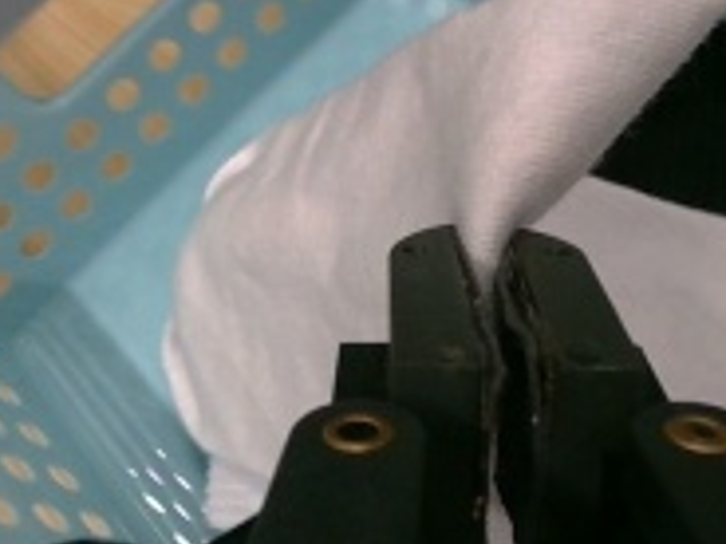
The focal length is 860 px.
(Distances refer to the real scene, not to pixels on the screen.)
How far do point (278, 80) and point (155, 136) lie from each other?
0.04 m

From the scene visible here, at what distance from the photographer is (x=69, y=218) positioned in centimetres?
23.6

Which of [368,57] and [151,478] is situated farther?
[368,57]

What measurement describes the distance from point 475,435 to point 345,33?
0.652 ft

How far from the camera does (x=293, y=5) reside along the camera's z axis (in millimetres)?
243

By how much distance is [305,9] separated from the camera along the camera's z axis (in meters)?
0.25

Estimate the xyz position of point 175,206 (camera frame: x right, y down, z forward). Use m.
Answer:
(-0.053, -0.019, 0.249)

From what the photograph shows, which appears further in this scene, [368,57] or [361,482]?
[368,57]

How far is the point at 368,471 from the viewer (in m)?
0.07

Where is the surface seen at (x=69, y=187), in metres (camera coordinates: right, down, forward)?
(-0.077, -0.023, 0.230)

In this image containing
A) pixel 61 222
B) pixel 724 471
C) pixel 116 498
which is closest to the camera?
pixel 724 471

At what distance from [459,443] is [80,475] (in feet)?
0.52

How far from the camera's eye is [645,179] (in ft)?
0.63

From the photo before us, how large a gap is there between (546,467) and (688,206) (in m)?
0.12

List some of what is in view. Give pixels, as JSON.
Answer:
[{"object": "white cloth", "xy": [400, 191]}]

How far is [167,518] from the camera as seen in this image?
0.21 m

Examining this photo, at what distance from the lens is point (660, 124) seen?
198 mm

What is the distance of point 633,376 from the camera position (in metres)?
0.07
